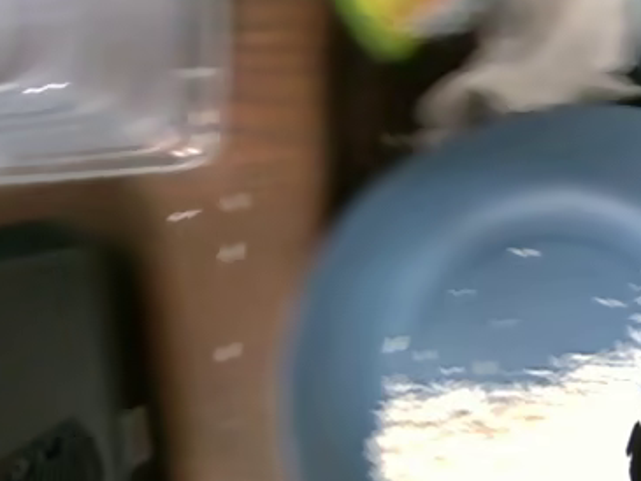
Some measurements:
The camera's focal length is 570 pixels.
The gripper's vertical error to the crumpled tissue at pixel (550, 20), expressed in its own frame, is 57 mm up.
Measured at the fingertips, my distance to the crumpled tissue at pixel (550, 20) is 165 mm.
